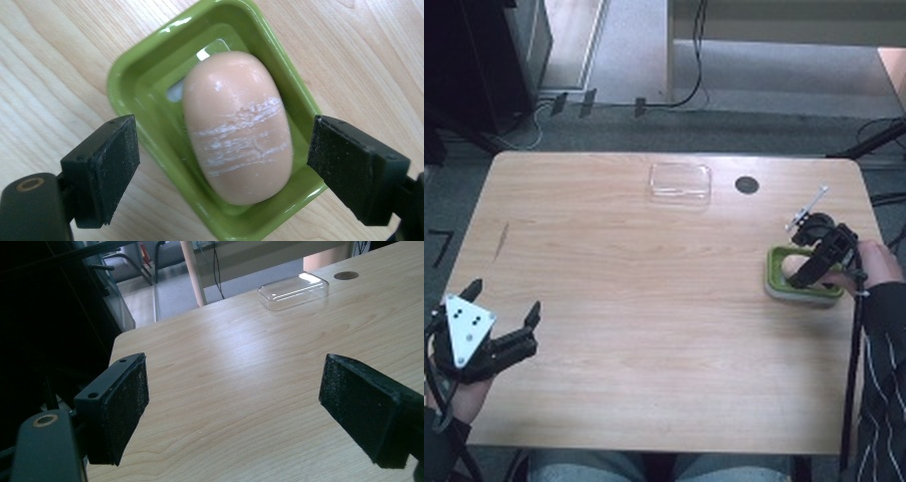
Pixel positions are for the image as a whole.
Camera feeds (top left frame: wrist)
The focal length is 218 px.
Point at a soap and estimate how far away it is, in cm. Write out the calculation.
Position in the image: (237, 127)
Edges: (214, 54), (262, 200)
Span in the image = sqrt((262 - 214)^2 + (200 - 54)^2) = 154 px
True span: about 9.0 cm
Distance from the camera = focal length * true span / span in the image = 218 * 9.0 / 154 = 12.7 cm
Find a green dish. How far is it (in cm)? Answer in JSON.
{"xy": [151, 76], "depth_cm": 13.1}
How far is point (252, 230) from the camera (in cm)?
13.3
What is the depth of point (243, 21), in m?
0.121
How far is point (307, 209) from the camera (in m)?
0.170
